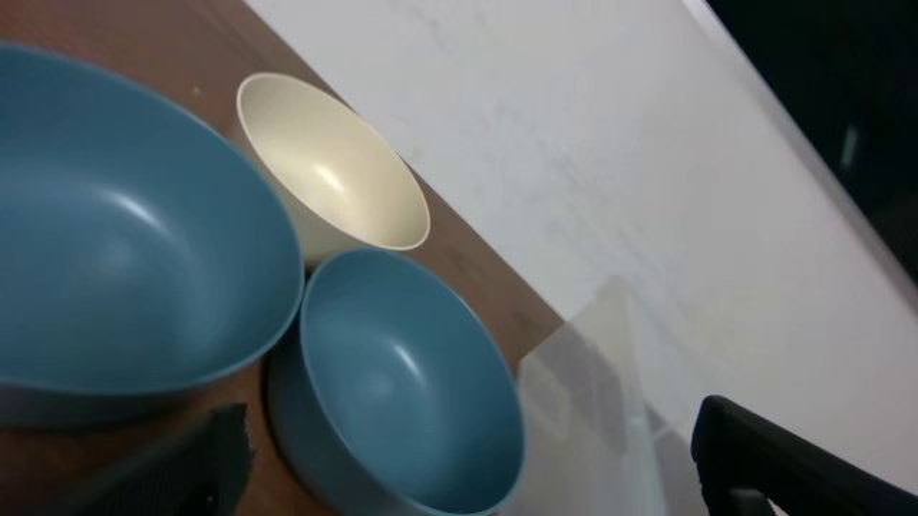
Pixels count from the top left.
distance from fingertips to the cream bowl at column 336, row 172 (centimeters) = 36.4
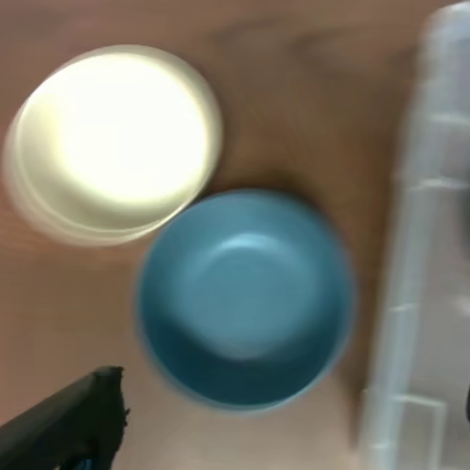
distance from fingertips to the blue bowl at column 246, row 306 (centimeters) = 29.6
